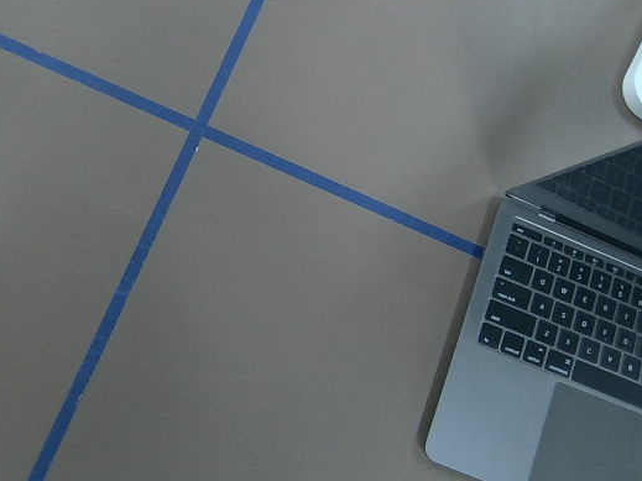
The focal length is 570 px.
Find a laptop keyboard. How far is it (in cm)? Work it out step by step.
Pixel: (569, 312)
Edges: (566, 376), (611, 262)
Size in pixels = sqrt((611 - 566)^2 + (376 - 262)^2) = 123 px
Real size ≈ 10.1 cm
Distance from the camera = focal length * real size / size in pixels = 570 * 10.1 / 123 = 46.8 cm
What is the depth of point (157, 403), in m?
0.41
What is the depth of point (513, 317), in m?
0.45
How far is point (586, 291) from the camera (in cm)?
46.1
